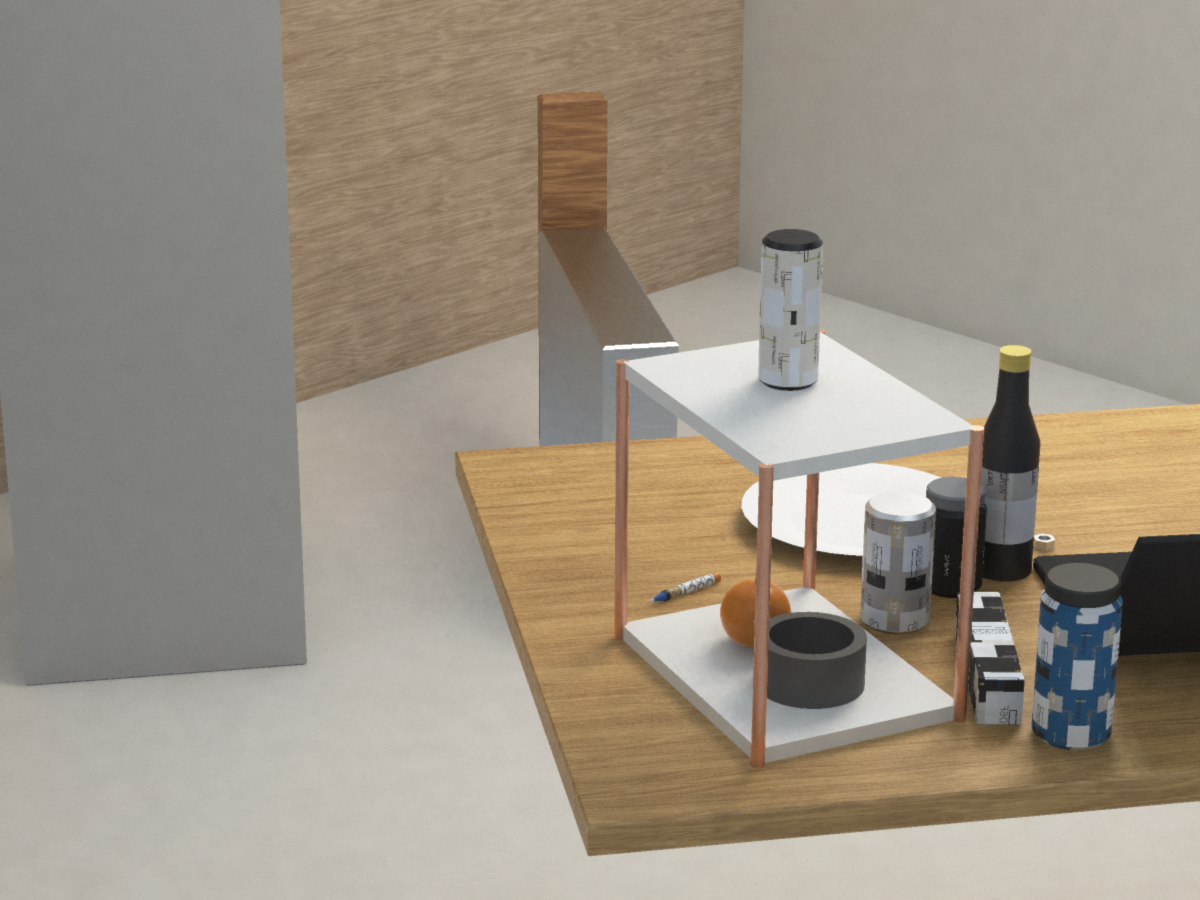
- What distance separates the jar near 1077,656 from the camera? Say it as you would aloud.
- Two hundred twenty-six centimetres
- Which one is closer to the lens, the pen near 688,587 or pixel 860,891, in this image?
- The pen near 688,587
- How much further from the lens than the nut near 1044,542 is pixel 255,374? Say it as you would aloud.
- One hundred twenty-eight centimetres
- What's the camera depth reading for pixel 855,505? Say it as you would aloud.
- Two hundred seventy-nine centimetres
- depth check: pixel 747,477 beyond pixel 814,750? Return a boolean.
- True
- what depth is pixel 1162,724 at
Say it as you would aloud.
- Two hundred thirty-five centimetres
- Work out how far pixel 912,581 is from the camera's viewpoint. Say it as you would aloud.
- Two hundred forty-nine centimetres
